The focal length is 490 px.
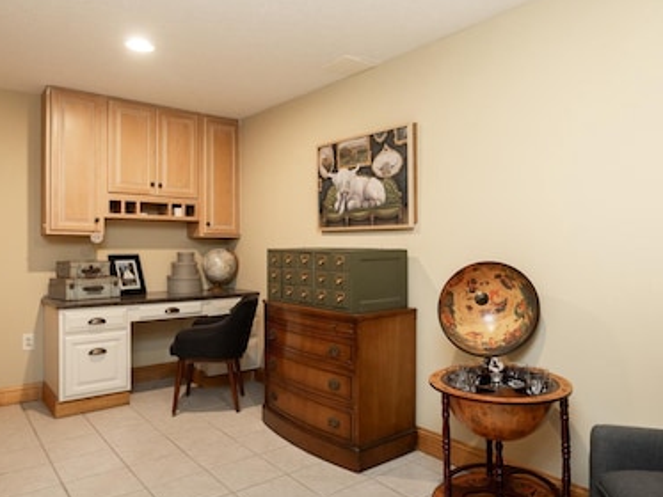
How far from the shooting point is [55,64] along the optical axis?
334 centimetres

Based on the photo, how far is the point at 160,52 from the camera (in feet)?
10.2

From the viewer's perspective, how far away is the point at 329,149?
11.8ft

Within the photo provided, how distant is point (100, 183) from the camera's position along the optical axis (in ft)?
13.0

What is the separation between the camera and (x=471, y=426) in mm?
1960

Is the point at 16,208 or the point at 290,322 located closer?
the point at 290,322

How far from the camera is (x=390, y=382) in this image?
284 cm

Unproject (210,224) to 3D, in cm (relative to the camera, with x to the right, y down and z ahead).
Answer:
(-112, -22, 459)

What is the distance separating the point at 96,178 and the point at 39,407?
184 centimetres

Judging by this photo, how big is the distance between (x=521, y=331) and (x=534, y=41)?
4.70ft

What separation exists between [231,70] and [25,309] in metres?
2.54

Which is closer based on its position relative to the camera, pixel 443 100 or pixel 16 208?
pixel 443 100

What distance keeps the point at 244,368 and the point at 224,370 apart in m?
0.25

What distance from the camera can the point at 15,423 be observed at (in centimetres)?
348

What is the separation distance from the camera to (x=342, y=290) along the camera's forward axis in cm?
280

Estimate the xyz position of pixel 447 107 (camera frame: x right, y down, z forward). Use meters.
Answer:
(0.67, -0.82, 2.81)

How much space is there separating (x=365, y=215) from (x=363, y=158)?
386mm

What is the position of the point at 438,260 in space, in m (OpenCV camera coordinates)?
(0.64, 0.07, 2.87)

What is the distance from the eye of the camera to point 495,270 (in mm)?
2433

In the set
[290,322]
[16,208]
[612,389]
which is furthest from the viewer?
[16,208]

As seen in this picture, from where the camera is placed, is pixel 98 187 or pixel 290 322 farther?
pixel 98 187

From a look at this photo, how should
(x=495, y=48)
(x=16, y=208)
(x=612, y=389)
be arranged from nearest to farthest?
(x=612, y=389) → (x=495, y=48) → (x=16, y=208)

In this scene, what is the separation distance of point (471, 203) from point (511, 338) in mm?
789
